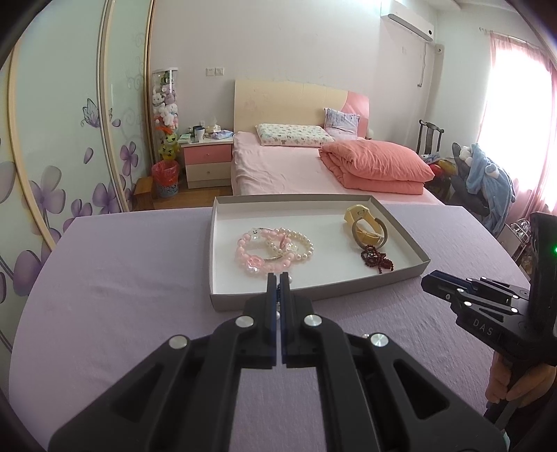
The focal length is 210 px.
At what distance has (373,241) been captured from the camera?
1.114 feet

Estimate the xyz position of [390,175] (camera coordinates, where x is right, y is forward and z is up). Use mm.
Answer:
(685, 1142, 314)

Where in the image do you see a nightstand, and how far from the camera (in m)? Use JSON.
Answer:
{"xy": [208, 160], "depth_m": 1.789}

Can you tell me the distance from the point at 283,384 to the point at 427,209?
57.2cm

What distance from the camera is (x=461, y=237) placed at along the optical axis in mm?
404

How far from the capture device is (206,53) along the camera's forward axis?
144.1 cm

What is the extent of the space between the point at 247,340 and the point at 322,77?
7.970 feet

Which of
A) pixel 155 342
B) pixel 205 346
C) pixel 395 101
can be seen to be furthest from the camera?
pixel 395 101

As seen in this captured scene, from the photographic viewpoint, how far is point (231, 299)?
21.9 cm

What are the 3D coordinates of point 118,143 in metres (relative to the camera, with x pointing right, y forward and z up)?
(-1.162, 1.149, 0.609)

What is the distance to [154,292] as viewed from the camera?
0.24 m

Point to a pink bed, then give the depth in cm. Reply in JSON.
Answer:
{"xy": [296, 167], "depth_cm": 139.6}

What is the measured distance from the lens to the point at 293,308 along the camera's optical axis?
9.0cm

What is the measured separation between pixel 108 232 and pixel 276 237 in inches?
12.63

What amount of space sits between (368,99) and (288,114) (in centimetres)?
99.8

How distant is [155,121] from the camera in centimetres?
158.7

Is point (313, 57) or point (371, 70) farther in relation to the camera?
point (371, 70)

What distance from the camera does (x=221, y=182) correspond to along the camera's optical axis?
1.95 meters

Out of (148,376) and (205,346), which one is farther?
(205,346)
